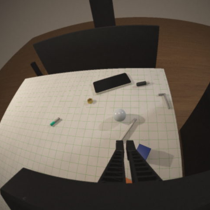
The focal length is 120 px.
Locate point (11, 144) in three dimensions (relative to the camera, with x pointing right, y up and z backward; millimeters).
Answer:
(-431, -174, -428)

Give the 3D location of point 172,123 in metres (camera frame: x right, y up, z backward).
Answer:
(0.220, -0.062, -0.357)

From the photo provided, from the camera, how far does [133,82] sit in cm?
50.1

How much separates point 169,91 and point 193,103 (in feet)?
3.424

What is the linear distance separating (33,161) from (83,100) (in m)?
0.310

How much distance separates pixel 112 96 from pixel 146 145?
22.8cm

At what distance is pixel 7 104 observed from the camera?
182.6cm

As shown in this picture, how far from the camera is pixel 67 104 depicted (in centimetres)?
49.5

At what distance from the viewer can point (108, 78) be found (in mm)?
531

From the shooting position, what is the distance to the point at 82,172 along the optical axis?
323 millimetres

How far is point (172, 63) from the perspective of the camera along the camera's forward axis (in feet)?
5.330

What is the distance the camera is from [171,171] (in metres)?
0.272

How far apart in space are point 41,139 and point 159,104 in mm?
459

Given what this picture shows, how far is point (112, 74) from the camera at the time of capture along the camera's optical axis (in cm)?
55.6

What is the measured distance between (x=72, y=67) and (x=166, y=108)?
0.760 meters

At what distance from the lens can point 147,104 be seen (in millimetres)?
422

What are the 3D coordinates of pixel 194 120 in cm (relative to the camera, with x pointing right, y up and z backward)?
(65.1, -11.9, -72.7)
